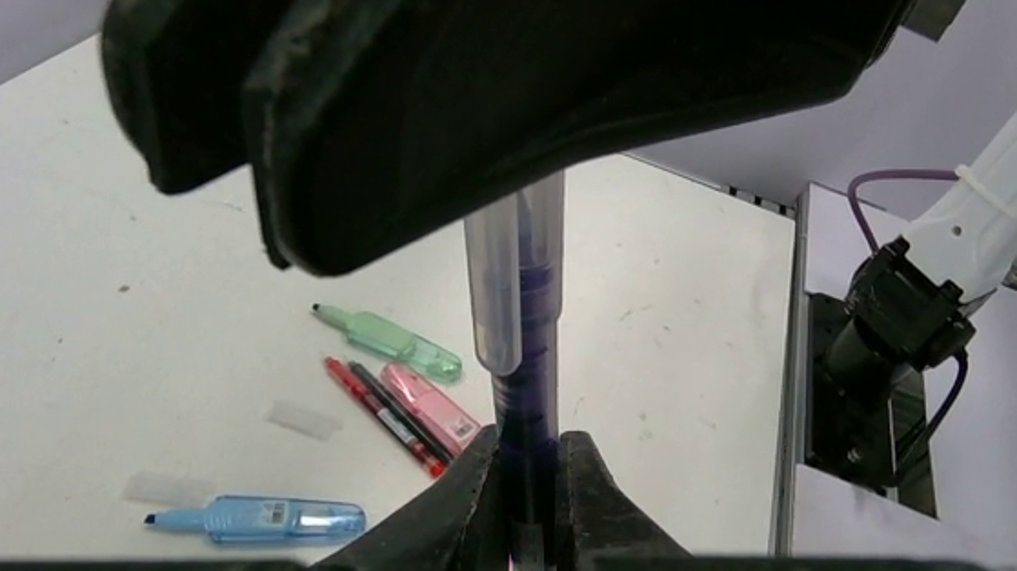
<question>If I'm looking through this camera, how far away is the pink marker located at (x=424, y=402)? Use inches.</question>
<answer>19.0 inches</answer>
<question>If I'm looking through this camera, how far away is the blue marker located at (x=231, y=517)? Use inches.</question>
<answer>15.7 inches</answer>
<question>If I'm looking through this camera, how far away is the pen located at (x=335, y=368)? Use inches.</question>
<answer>19.2 inches</answer>
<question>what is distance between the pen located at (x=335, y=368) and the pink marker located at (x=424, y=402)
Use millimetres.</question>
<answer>67 millimetres</answer>
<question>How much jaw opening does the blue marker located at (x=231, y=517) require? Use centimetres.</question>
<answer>2.5 centimetres</answer>
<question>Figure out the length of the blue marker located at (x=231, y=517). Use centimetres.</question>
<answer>11.8 centimetres</answer>
